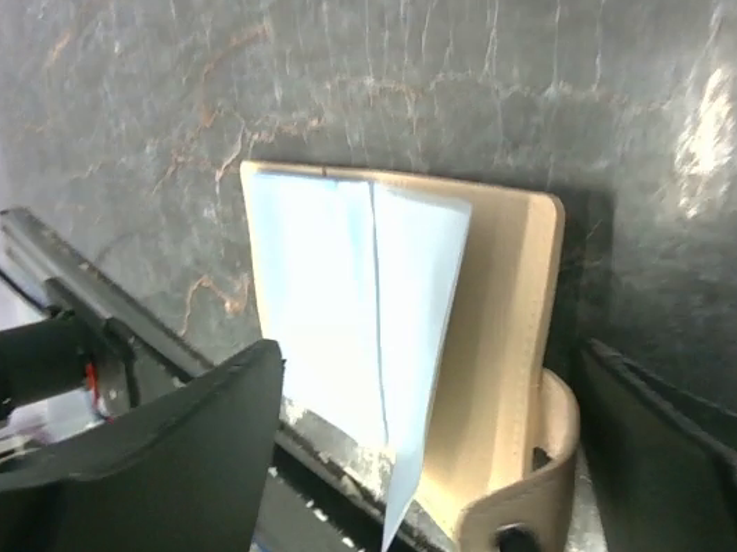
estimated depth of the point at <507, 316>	150 millimeters
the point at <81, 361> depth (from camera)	502 millimeters
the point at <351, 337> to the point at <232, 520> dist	103 millimeters
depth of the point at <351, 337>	213 millimeters
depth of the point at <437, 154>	172 millimeters
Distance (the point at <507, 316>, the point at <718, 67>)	73 millimeters
